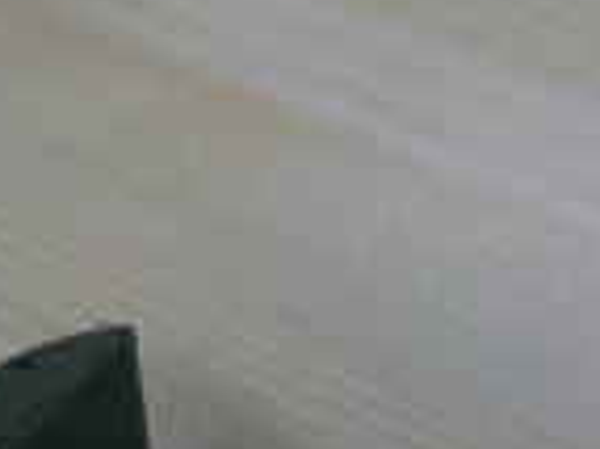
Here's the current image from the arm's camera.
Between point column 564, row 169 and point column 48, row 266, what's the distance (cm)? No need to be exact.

7

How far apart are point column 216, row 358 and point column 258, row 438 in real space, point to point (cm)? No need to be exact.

1

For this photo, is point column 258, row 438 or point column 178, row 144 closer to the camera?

point column 258, row 438

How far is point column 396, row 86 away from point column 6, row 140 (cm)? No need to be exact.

5

